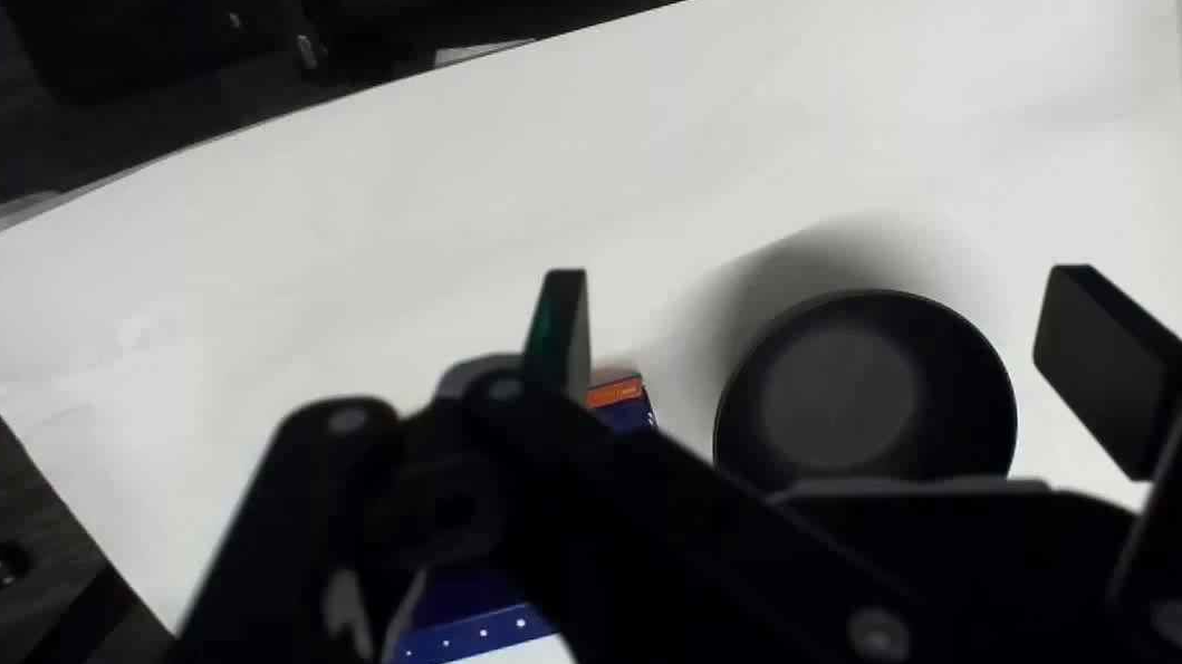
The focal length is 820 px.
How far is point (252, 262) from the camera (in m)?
0.48
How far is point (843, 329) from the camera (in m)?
0.49
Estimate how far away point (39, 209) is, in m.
0.47
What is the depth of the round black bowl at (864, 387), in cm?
45.0
